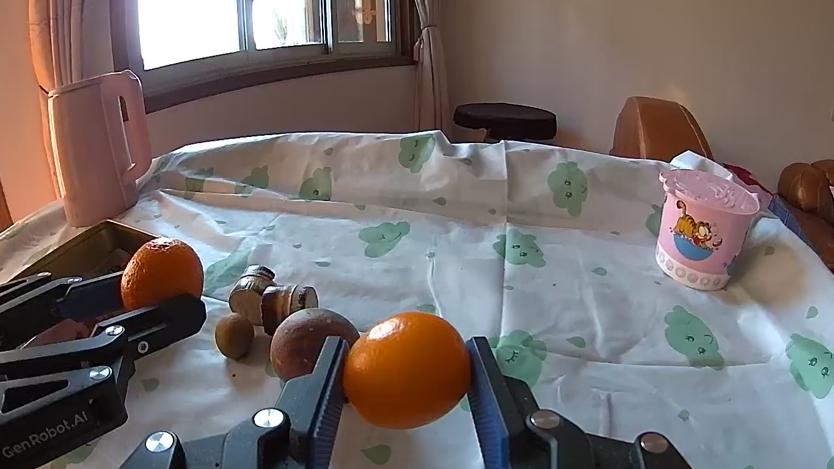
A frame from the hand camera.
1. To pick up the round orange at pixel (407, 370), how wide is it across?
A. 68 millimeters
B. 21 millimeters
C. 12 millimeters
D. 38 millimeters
D.
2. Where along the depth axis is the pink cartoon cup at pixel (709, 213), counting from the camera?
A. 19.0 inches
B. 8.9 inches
B.
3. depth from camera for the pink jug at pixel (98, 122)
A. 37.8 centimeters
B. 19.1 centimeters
A.
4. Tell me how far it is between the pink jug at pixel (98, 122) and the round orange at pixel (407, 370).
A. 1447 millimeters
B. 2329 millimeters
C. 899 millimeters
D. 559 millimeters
D.
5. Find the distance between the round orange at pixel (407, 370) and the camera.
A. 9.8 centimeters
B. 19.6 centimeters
A.
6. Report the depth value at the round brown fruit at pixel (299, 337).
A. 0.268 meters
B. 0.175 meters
B.
